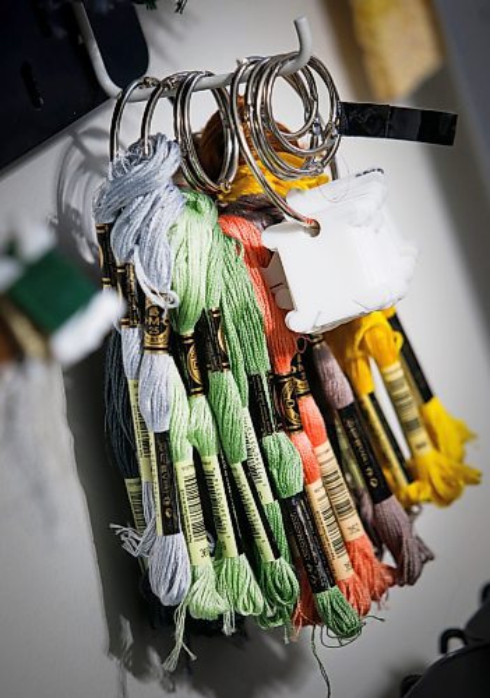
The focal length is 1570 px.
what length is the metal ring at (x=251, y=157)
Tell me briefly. A ruler laid along the metal ring at (x=251, y=157) would read about 5.8 cm.
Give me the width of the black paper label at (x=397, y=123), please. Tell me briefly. Measured across, the black paper label at (x=397, y=123) comes to 1.2 cm.
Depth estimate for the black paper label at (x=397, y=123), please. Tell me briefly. The black paper label at (x=397, y=123) is at a depth of 56.4 cm.
